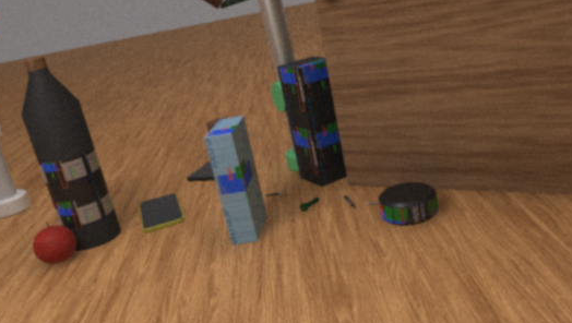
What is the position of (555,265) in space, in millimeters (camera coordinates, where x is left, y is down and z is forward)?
(-309, 120, 672)

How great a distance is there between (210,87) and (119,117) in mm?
359

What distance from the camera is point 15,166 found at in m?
1.667

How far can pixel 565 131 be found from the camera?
0.797m

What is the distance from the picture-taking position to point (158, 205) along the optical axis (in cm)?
111.5

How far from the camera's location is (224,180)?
2.866 feet

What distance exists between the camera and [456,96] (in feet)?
2.839

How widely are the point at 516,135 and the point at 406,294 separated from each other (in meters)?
0.309

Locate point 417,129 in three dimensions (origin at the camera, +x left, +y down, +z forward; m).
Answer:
(-0.204, -0.050, 0.920)

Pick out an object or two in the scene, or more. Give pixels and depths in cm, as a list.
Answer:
- can (408, 203): 83.4 cm
- box (237, 179): 87.0 cm

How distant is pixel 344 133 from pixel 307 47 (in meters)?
1.808

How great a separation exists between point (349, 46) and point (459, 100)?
0.190 meters

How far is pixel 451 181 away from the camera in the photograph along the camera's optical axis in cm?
92.1

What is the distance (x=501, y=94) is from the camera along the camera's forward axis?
827 millimetres

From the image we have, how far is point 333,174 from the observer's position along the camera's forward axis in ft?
3.488
